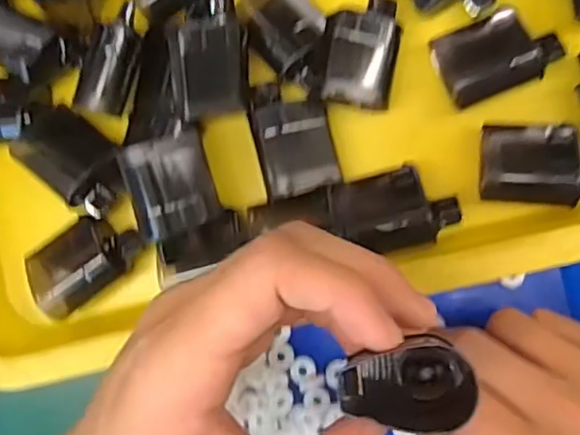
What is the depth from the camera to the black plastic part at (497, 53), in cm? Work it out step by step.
Opposite edges: (443, 85), (555, 35)
True span parallel to the image plane ~ 5.6 cm
Span in the image = sqrt((555 - 443)**2 + (85 - 35)**2) = 123 px
Focal length ~ 610 px
Depth = focal length * true span / span in the image = 610 * 5.6 / 123 = 27.8 cm
